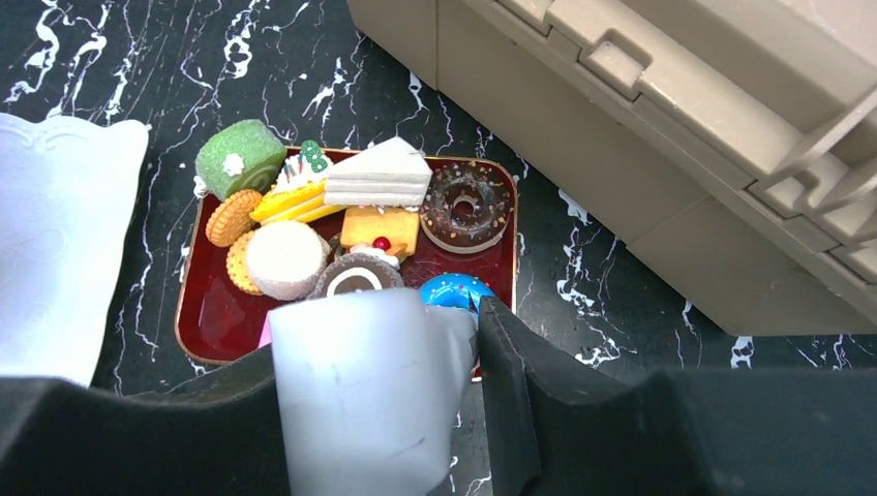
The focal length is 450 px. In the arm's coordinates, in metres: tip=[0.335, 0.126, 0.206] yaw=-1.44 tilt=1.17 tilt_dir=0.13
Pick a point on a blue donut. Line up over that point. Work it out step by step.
Blue donut: pixel (452, 289)
Where the gripper would land: (429, 352)
Offset right in the picture ≈ 0.016 m
Offset up in the picture ≈ 0.039 m
Picture right, in the arm's axes = (cos(yaw), sin(yaw)) = (cos(-1.44), sin(-1.44)) = (0.130, -0.991)
Picture up, in the arm's axes = (-sin(yaw), cos(yaw)) = (0.991, 0.130)
Move = offset right × picture right + offset up × picture up = 0.016 × (0.130, -0.991) + 0.039 × (0.991, 0.130) = (0.041, -0.011) m
Goal = tip + move = (0.335, 0.126) + (0.041, -0.011) = (0.376, 0.115) m
Length of the move = √(0.041² + (-0.011)²) = 0.042 m
Lined up to begin with (within 0.02 m)? 0.042 ≥ 0.02, so no
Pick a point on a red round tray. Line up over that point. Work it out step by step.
Red round tray: pixel (220, 314)
Where the gripper would land: (429, 352)
Offset right in the picture ≈ -0.156 m
Offset up in the picture ≈ 0.029 m
Picture right, in the arm's axes = (cos(yaw), sin(yaw)) = (cos(-1.44), sin(-1.44)) = (0.130, -0.991)
Picture up, in the arm's axes = (-sin(yaw), cos(yaw)) = (0.991, 0.130)
Move = offset right × picture right + offset up × picture up = -0.156 × (0.130, -0.991) + 0.029 × (0.991, 0.130) = (0.008, 0.158) m
Goal = tip + move = (0.335, 0.126) + (0.008, 0.158) = (0.343, 0.284) m
Length of the move = √(0.008² + 0.158²) = 0.158 m
Lined up to begin with (within 0.02 m)? 0.158 ≥ 0.02, so no
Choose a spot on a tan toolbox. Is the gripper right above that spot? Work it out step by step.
Tan toolbox: pixel (723, 83)
Where the gripper would land: (429, 352)
Offset right in the picture ≈ 0.122 m
Offset up in the picture ≈ 0.088 m
Picture right, in the arm's axes = (cos(yaw), sin(yaw)) = (cos(-1.44), sin(-1.44)) = (0.130, -0.991)
Picture up, in the arm's axes = (-sin(yaw), cos(yaw)) = (0.991, 0.130)
Move = offset right × picture right + offset up × picture up = 0.122 × (0.130, -0.991) + 0.088 × (0.991, 0.130) = (0.103, -0.109) m
Goal = tip + move = (0.335, 0.126) + (0.103, -0.109) = (0.438, 0.017) m
Length of the move = √(0.103² + (-0.109)²) = 0.150 m
Lined up (within 0.02 m)? 0.150 ≥ 0.02, so no
